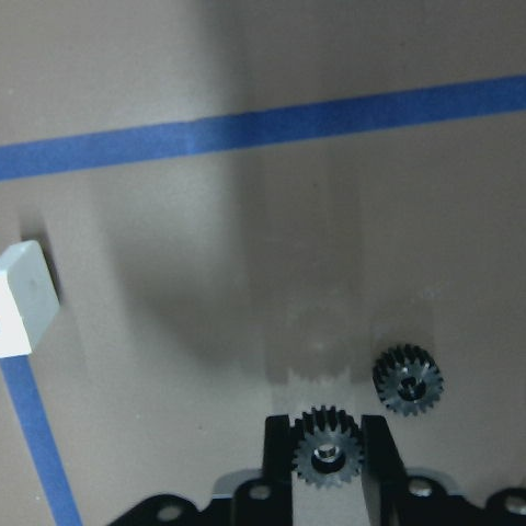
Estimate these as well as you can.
Prompt: What's the lateral misalignment of the bearing gear located at [408, 380] relative to the jaws?
Response: right by 2.8 centimetres

Prompt: Measured only along the gripper's pointing direction, how far away from the fingertips is the bearing gear located at [408, 380]?
Response: 1.1 centimetres

Prompt: How far is the bearing gear located at [408, 380] displaced vertically from the end effector's aim, in the end effector frame?
Response: up by 1.8 centimetres

